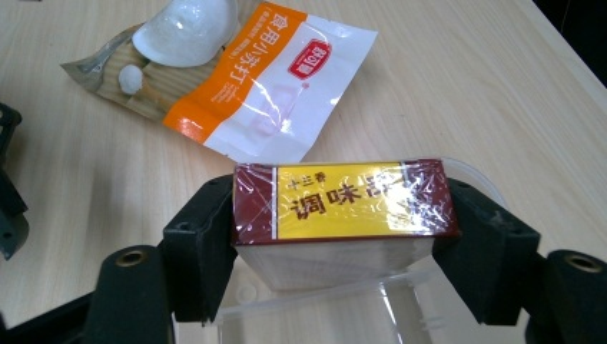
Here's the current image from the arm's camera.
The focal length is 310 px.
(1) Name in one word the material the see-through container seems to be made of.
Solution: Plastic
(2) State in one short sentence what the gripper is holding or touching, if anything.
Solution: The gripper is holding a maroon and yellow box with Chinese writing on it.
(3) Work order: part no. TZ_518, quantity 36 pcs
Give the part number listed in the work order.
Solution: TZ_518
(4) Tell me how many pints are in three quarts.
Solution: Six pints
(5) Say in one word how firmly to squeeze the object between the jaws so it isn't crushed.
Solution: Gently
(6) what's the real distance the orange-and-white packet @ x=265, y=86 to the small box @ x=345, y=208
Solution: 169 mm
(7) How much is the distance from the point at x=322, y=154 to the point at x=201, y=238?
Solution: 181 mm
